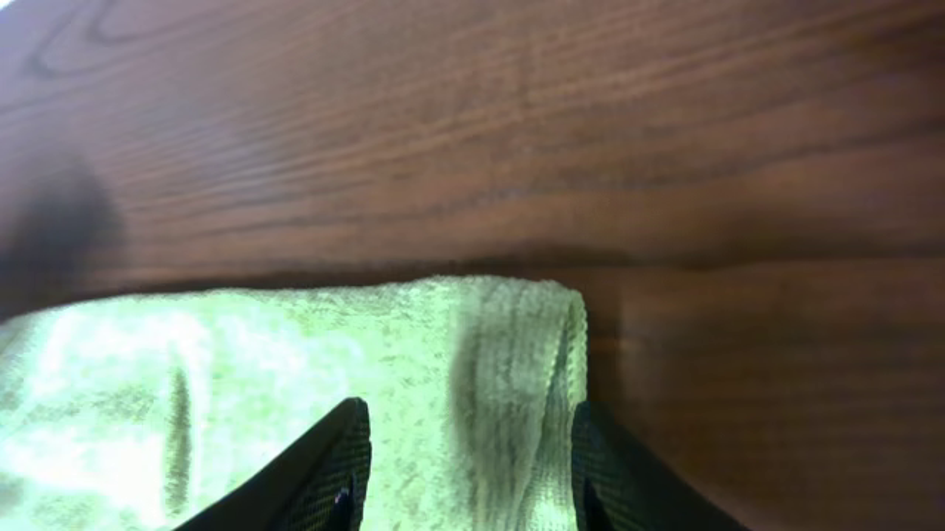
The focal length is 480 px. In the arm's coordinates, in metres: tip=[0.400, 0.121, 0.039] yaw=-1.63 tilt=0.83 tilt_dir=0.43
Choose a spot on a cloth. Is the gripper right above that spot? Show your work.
Cloth: at (166, 388)
Where the gripper would land: (524, 431)
Error right in the image ≈ -0.145 m
Error up in the image ≈ 0.011 m
Image right, in the arm's axes = (cos(yaw), sin(yaw)) = (cos(-1.63), sin(-1.63)) = (-0.059, -0.998)
Image up, in the arm's axes = (-sin(yaw), cos(yaw)) = (0.998, -0.059)
Move = error right × image right + error up × image up = -0.145 × (-0.059, -0.998) + 0.011 × (0.998, -0.059) = (0.020, 0.144) m
Goal = tip + move = (0.400, 0.121) + (0.020, 0.144) = (0.420, 0.265) m
Distance to move = √(0.020² + 0.144²) = 0.145 m
Lined up (within 0.02 m)? 0.145 ≥ 0.02, so no
